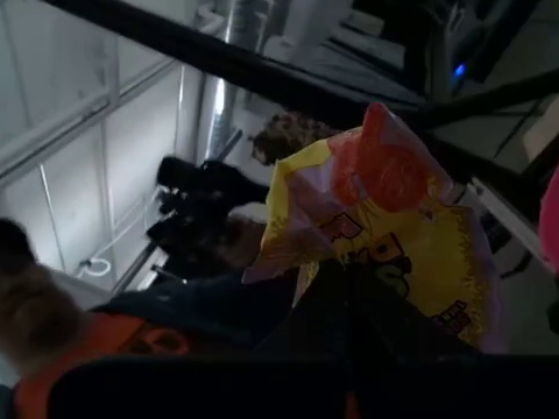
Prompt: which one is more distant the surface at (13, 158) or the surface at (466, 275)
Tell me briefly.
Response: The surface at (13, 158) is further.

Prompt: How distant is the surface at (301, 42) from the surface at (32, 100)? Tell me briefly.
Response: Estimated: 3.39 metres.

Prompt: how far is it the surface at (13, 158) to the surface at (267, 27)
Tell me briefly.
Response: Estimated: 3.33 metres.

